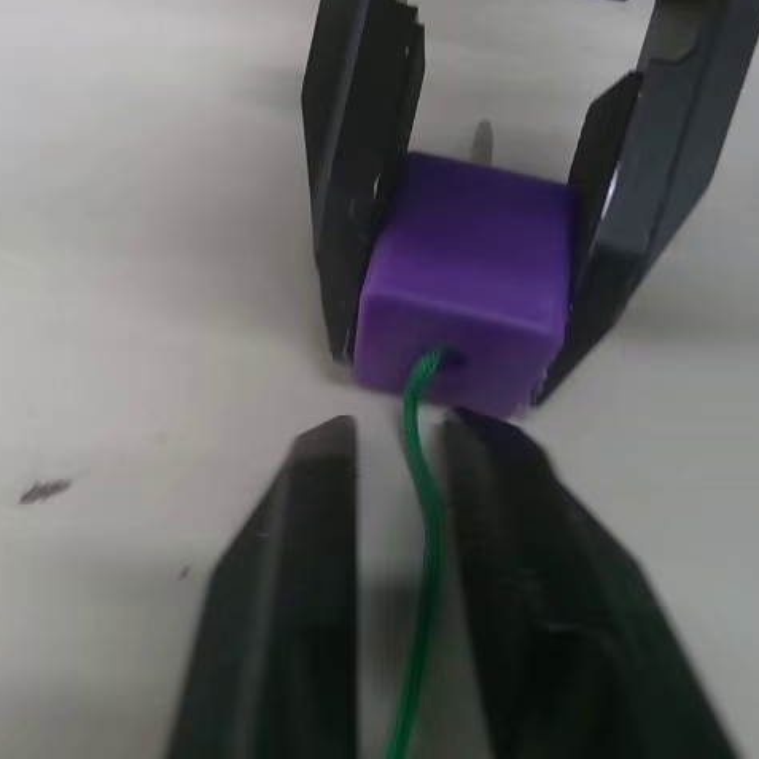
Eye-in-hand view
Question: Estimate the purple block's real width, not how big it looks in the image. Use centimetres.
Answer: 3

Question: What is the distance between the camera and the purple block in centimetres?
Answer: 9

